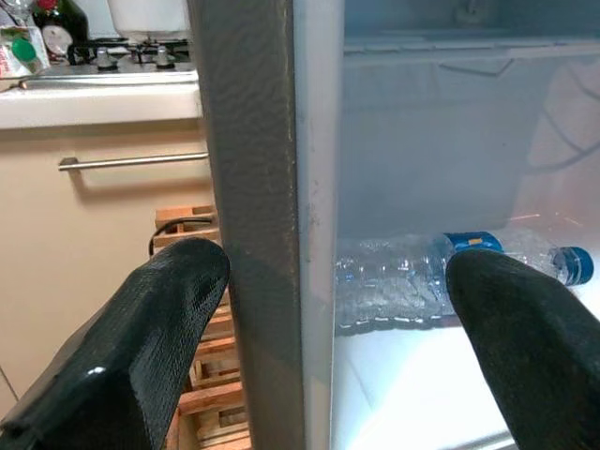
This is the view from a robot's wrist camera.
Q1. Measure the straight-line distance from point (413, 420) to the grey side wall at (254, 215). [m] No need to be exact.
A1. 0.18 metres

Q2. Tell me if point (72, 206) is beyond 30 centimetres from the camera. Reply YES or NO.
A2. YES

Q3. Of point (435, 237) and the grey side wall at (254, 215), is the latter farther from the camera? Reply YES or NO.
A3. NO

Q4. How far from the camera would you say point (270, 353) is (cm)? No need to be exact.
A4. 13 centimetres

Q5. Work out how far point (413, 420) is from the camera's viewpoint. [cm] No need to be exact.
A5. 22 centimetres

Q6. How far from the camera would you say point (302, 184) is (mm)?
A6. 99 millimetres

